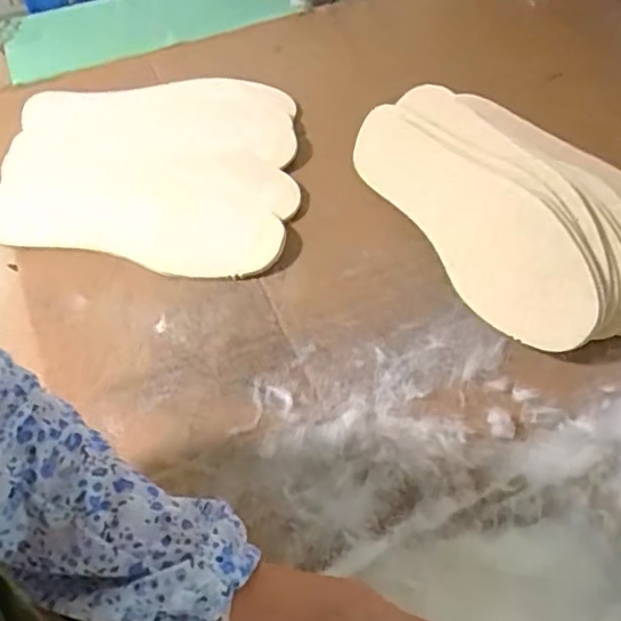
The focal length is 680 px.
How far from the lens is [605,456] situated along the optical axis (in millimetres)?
414

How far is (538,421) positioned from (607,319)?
0.325 feet

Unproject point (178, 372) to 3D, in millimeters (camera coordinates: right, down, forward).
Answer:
(-103, 48, 535)

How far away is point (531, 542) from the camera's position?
15.85 inches

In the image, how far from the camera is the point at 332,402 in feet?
1.68

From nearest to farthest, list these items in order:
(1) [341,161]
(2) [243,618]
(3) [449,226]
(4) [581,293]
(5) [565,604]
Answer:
(2) [243,618], (5) [565,604], (4) [581,293], (3) [449,226], (1) [341,161]

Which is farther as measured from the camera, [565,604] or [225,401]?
[225,401]

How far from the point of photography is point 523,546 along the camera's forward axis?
40.2cm

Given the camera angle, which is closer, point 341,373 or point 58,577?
point 58,577

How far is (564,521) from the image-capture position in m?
0.41

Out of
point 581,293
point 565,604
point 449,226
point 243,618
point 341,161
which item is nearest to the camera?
point 243,618

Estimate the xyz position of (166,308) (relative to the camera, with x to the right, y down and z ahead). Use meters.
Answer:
(-0.120, -0.002, 0.572)

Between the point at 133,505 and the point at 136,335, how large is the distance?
26.5 cm

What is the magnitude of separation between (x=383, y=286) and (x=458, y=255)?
67 millimetres

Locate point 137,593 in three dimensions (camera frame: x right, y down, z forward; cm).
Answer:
(-7.5, 12.3, 29.7)

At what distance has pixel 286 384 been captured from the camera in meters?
0.52

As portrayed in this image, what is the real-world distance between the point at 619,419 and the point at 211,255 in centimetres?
34.7

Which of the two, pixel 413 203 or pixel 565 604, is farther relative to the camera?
pixel 413 203

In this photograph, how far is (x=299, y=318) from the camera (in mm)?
565

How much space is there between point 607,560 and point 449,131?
1.179ft

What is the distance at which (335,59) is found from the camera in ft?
2.51

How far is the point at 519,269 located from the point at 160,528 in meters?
0.34

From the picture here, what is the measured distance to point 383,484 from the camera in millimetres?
472
